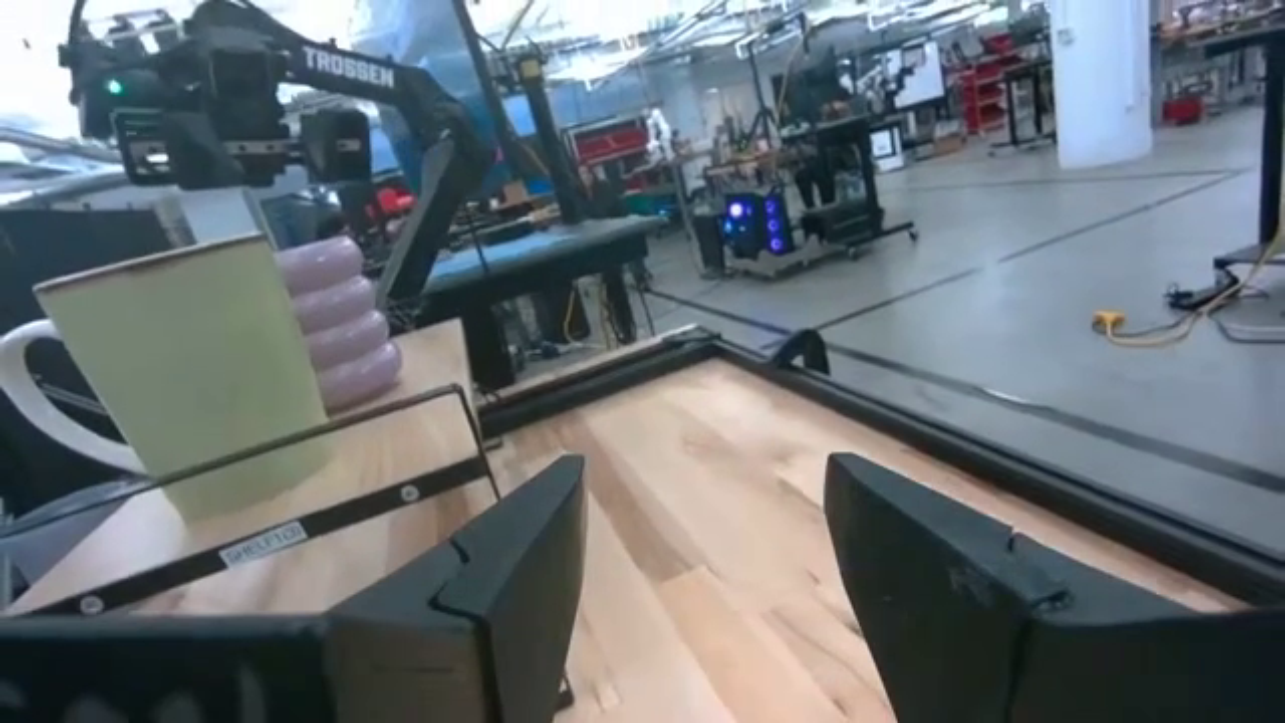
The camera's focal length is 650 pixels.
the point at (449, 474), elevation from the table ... 5.7 in
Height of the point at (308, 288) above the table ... 9.1 in
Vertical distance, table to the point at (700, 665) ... 0.0 in
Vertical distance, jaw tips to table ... 8.2 in
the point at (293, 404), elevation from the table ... 7.4 in
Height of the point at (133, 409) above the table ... 8.3 in
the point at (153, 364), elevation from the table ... 9.0 in
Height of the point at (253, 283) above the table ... 9.8 in
